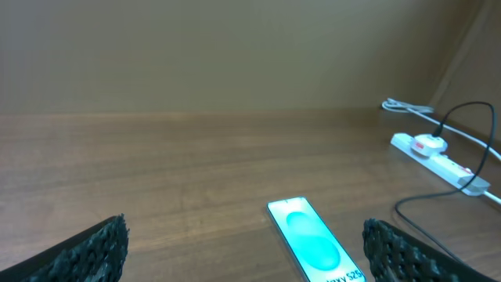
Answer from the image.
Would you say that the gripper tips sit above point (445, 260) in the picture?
Yes.
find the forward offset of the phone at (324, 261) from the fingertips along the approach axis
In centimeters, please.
About 14.2 cm, forward only.
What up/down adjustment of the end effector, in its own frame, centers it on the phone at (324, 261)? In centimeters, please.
Move the gripper 19.4 cm down.
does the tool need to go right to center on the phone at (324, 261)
yes
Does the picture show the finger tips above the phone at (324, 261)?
Yes.
